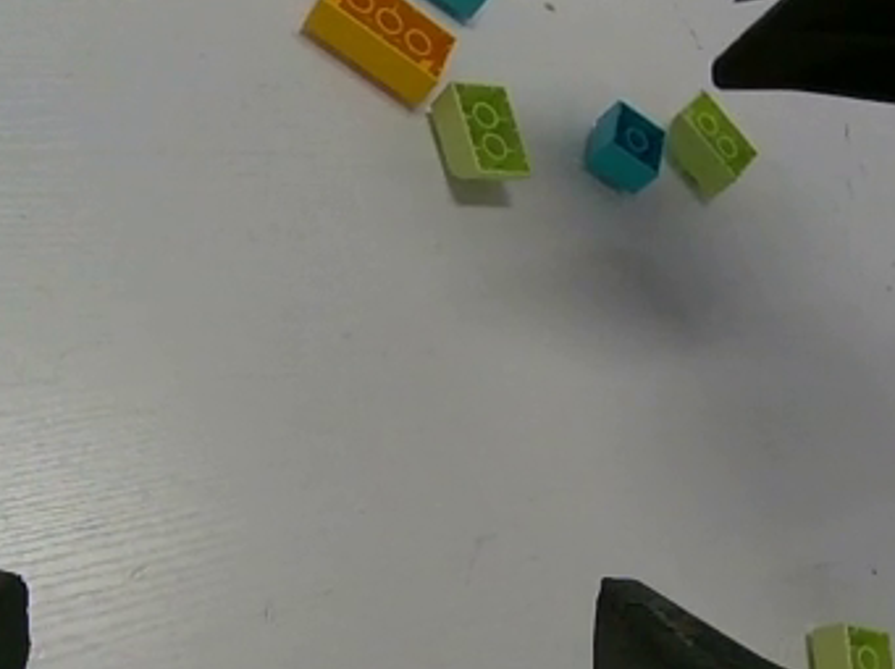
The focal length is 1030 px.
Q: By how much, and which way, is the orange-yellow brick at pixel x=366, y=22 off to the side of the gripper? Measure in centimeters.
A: About 1.3 cm to the right, I think.
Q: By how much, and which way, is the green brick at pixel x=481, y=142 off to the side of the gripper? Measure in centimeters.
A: About 6.6 cm to the right, I think.
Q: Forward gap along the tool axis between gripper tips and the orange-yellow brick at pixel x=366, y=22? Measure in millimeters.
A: 372 mm more.
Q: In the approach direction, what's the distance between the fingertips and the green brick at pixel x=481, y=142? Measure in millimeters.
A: 333 mm ahead.
